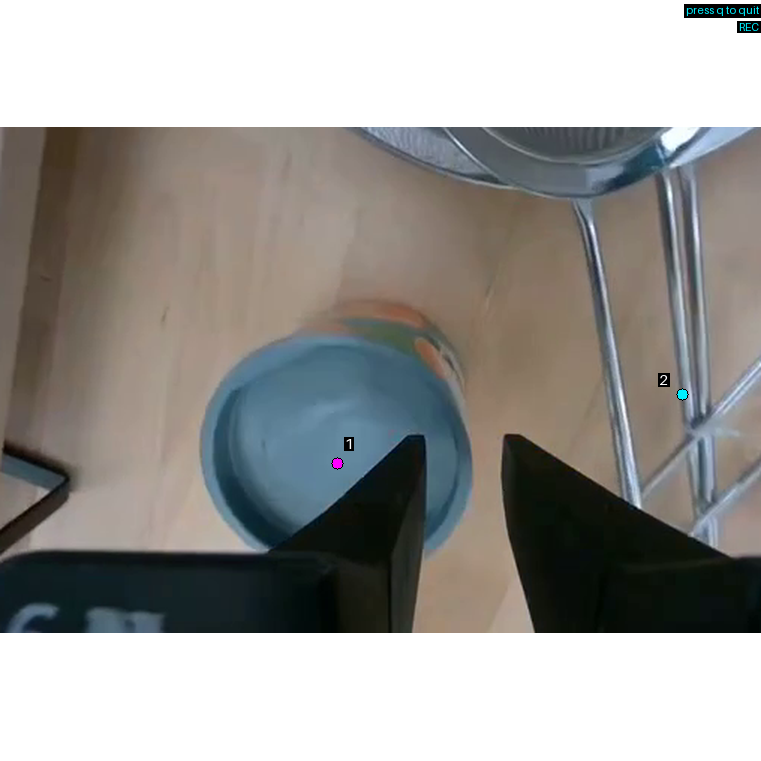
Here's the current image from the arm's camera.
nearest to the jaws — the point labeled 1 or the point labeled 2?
the point labeled 1

